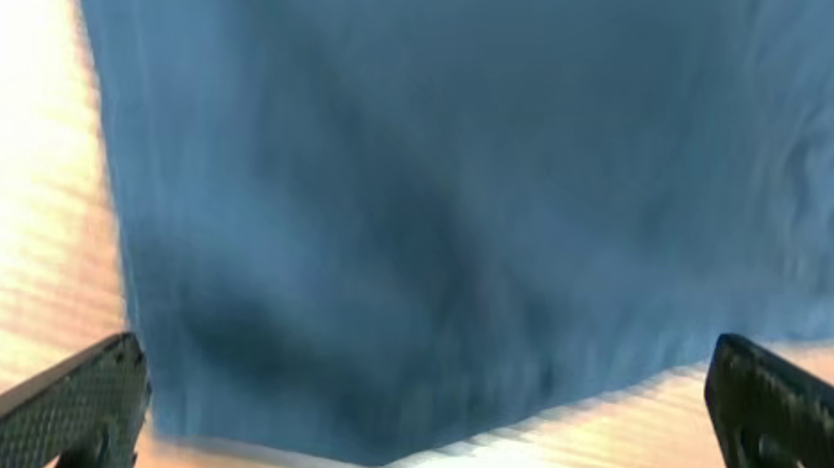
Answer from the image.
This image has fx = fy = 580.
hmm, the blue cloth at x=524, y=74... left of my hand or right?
To line up with the blue cloth at x=524, y=74, the gripper must shift right.
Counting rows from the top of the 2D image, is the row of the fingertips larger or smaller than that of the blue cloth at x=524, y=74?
The row number is larger for the fingertips.
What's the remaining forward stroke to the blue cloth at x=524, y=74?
The along-axis distance from the fingertips to the blue cloth at x=524, y=74 works out to 16.0 centimeters.
